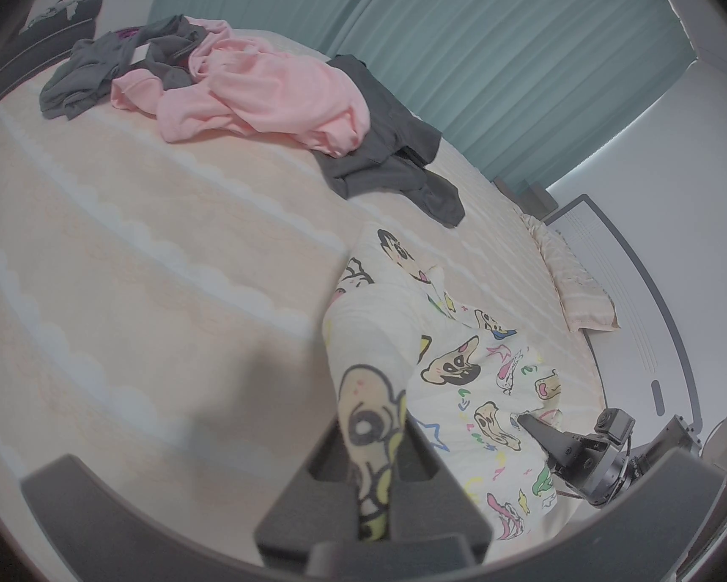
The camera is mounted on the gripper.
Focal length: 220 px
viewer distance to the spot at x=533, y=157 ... 115.3 centimetres
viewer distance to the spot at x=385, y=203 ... 25.2 centimetres
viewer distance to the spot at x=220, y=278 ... 11.5 centimetres
